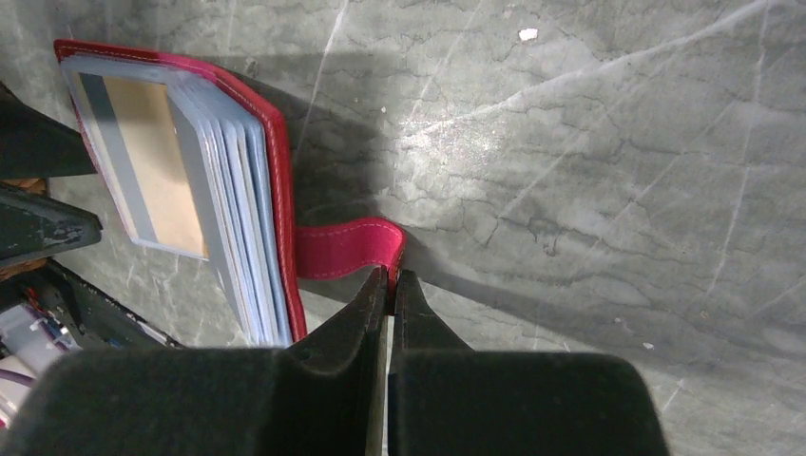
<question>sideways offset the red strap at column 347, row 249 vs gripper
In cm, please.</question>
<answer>1.9 centimetres to the left</answer>
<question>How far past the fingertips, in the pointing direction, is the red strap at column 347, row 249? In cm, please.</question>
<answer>1.4 centimetres</answer>
